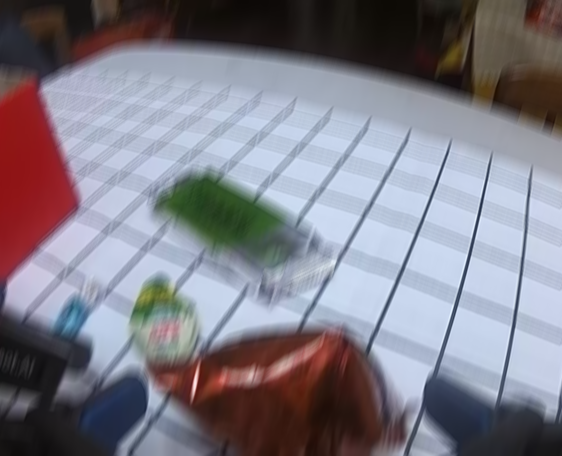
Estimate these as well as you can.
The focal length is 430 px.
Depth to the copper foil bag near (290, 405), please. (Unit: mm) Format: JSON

{"answer_mm": 126}

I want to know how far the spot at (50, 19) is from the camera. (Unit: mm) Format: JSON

{"answer_mm": 879}

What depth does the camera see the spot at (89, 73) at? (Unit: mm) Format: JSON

{"answer_mm": 517}

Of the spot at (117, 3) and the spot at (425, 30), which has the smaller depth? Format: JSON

{"answer": "spot at (117, 3)"}

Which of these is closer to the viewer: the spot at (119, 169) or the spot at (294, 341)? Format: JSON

{"answer": "spot at (294, 341)"}

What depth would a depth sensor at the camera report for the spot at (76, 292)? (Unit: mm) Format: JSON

{"answer_mm": 242}

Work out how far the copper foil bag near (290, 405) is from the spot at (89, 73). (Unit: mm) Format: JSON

{"answer_mm": 543}

